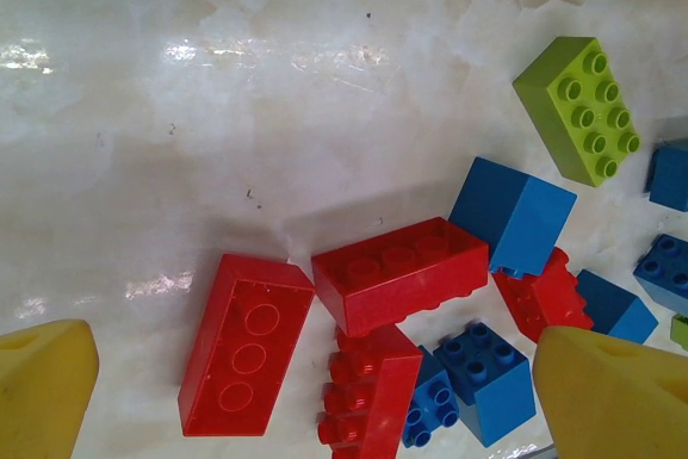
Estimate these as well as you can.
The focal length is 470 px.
**Sorting detections by x descending, would the lime green brick at (570,94) come after or before an object sitting exactly at the image centre?**
Before

**If detections are sorted by top-left-origin y in descending order, which comes first, the lime green brick at (570,94) or the blue brick at (508,208)?**
The blue brick

**If this picture were projected onto a translucent screen, which side would the lime green brick at (570,94) be on for someone watching from behind it: left or right?**
Left

**Pushing the blue brick at (508,208) from its left side in the image, would it travel toward the edge or the middle of the photo?**
The edge

